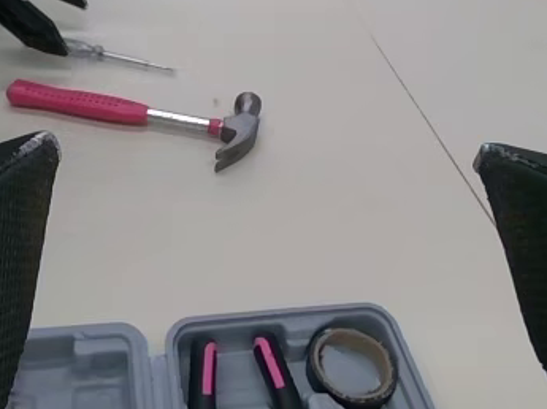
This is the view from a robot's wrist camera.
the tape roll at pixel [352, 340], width Around 4.3 cm
